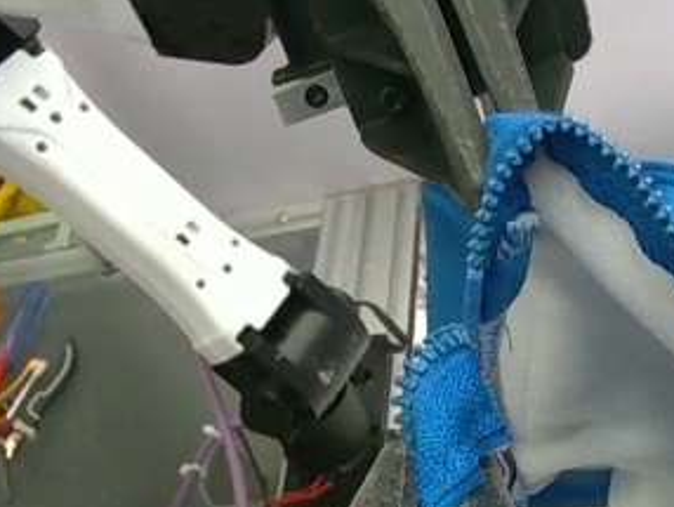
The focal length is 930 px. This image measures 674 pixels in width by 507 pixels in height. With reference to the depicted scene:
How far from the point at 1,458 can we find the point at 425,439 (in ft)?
2.36

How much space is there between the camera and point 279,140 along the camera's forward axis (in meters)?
0.84

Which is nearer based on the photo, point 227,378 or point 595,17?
point 227,378

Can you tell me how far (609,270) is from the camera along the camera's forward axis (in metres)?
0.14

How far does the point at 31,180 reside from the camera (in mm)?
531

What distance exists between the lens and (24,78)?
52.4 cm

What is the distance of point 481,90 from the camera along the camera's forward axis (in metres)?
0.16

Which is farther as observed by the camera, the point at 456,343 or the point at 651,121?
the point at 651,121

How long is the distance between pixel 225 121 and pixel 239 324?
33.1 cm

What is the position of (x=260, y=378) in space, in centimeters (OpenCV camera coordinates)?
(-4.5, 7.5, 56.2)

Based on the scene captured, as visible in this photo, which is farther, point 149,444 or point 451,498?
point 149,444

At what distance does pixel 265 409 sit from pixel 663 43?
0.42 metres

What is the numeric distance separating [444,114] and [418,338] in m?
0.56

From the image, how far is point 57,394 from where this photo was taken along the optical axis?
0.81 metres

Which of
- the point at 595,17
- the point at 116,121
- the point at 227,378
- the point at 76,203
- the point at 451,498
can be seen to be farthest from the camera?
the point at 116,121

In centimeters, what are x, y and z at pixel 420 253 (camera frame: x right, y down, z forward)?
(7.2, 0.0, 79.0)

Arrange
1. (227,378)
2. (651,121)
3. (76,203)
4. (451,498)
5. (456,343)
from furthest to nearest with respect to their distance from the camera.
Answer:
1. (651,121)
2. (227,378)
3. (76,203)
4. (456,343)
5. (451,498)

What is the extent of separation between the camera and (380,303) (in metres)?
0.76

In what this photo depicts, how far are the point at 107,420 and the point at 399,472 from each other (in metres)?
0.68

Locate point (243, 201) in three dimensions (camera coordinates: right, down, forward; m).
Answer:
(-0.084, -0.047, 0.900)

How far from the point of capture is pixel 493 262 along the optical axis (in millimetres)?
142

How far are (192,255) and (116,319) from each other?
0.34 m

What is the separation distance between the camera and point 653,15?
704mm
